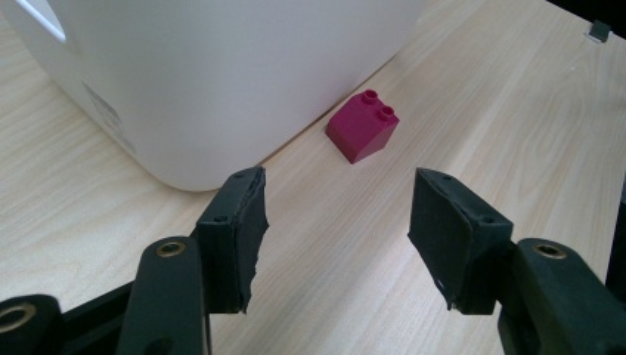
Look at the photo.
I'm wondering whether the small magenta sloped brick is less wide than 9.7 cm.
[a] Yes
[b] No
[a] Yes
distance from camera to the small magenta sloped brick?
[a] 31.8 cm
[b] 20.7 cm
[c] 8.7 cm
[d] 13.4 cm
[b] 20.7 cm
